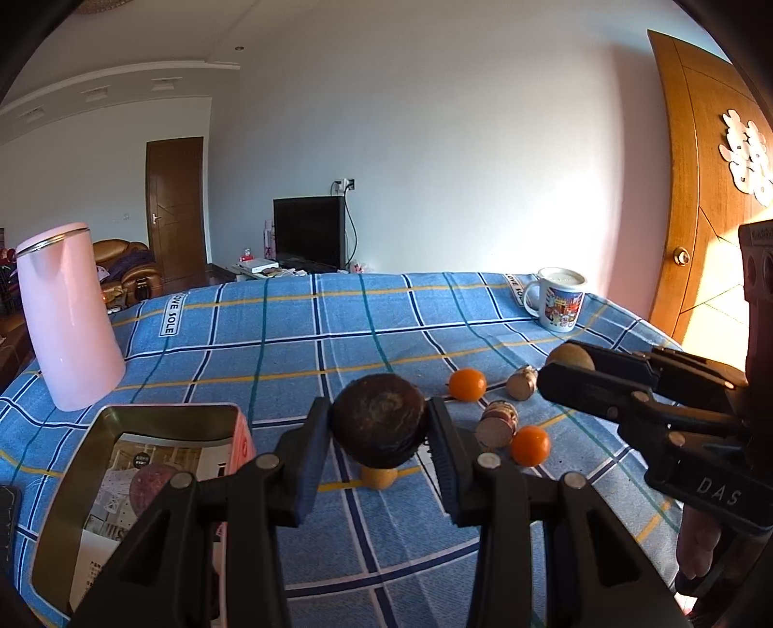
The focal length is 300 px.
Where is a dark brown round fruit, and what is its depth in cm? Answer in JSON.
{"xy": [379, 421], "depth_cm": 10.7}
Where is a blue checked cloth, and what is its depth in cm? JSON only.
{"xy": [368, 559], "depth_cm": 14.2}
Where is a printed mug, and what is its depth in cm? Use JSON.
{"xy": [562, 286], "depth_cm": 41.9}
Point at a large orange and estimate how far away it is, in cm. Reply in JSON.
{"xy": [468, 382], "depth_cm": 28.5}
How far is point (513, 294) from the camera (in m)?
0.533
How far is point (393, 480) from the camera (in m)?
0.196
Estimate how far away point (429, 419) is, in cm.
11.0
